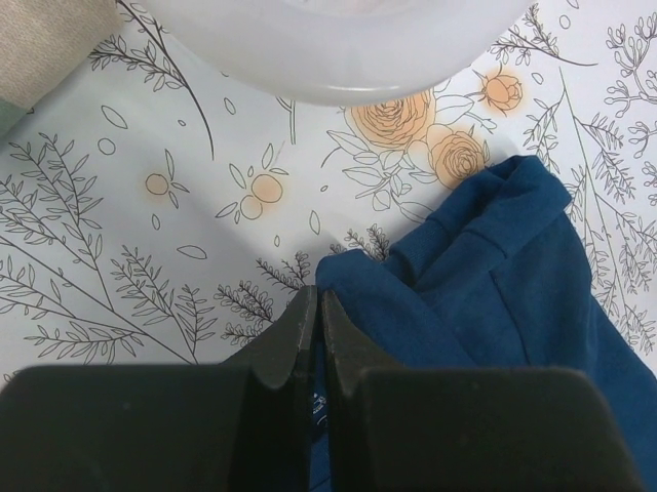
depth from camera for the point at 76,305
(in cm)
Roughly 15.1 cm.

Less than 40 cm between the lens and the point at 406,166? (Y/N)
Y.

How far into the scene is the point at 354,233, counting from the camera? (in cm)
Roughly 17.4 cm.

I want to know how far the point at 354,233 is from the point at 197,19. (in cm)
Roughly 12.4 cm.

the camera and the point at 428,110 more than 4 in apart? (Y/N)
Y.

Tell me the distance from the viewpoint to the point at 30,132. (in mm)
Roughly 144 mm.

